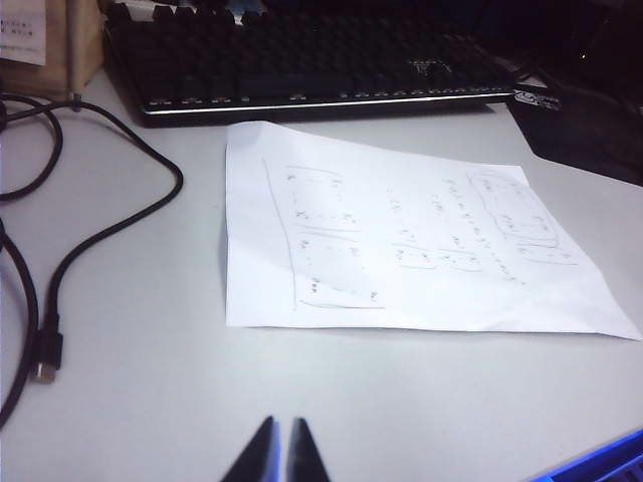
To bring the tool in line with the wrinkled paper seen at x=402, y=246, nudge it right.
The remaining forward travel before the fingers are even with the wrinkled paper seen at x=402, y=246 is 22.0 centimetres.
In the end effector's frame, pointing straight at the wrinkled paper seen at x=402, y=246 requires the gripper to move down.
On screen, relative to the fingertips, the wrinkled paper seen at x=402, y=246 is higher.
